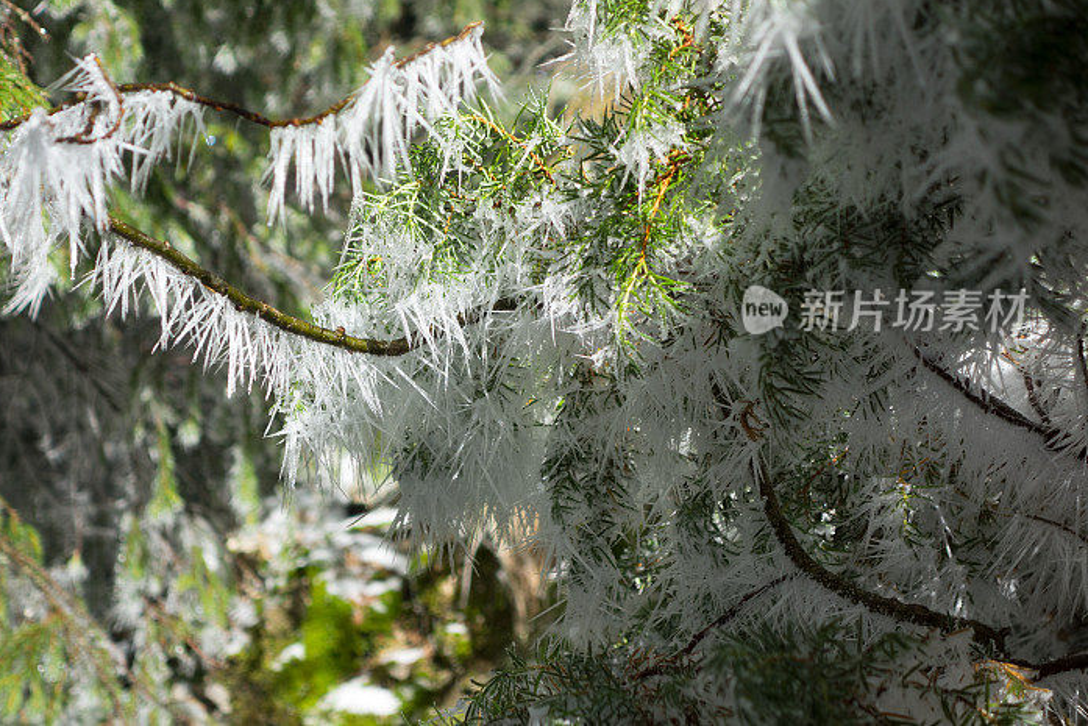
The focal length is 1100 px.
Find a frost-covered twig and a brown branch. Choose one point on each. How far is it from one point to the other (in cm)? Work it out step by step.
Frost-covered twig: at (851, 587), depth ≈ 44.9 cm
Brown branch: at (273, 311), depth ≈ 46.8 cm
Offset in the image plane ≈ 26.4 cm
Depth offset = 46.8 - 44.9 = 1.9 cm
Straight-line distance = √(offset in the image plane² + depth offset²) = √(26.4² + 1.9²) = 26.5 cm
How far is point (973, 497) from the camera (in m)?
0.485
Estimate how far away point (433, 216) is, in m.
0.479
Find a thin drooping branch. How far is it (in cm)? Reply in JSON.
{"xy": [219, 105], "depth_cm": 45.8}
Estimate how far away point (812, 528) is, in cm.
48.8
